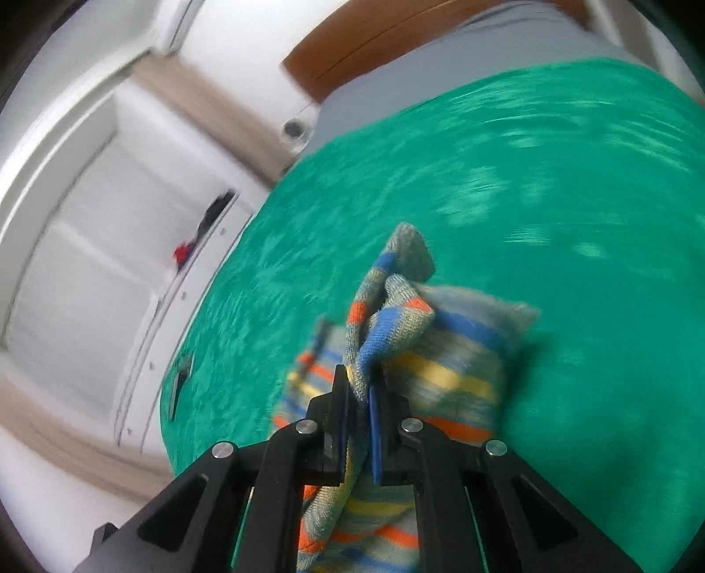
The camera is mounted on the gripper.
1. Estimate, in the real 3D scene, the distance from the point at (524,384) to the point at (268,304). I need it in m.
0.441 m
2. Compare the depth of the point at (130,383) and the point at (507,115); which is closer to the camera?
The point at (507,115)
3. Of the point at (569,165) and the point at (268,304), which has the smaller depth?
The point at (569,165)
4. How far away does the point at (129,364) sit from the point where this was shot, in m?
1.800 m
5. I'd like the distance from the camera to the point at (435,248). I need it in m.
0.290 m
